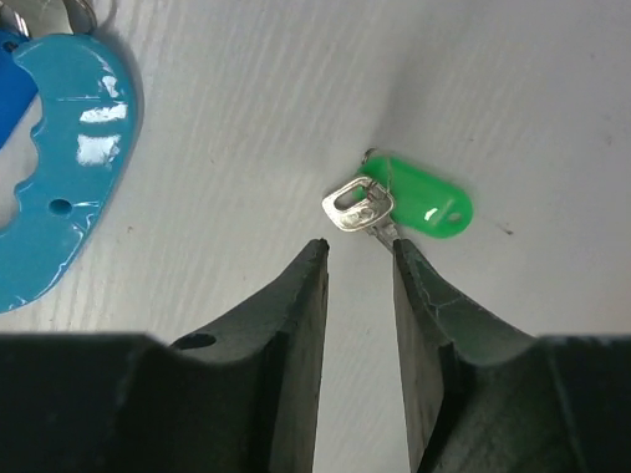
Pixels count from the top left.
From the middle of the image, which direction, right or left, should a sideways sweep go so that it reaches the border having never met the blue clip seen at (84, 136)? right
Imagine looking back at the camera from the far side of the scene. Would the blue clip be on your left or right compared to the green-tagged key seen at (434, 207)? right
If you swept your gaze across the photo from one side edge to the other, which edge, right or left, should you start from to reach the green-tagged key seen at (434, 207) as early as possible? right
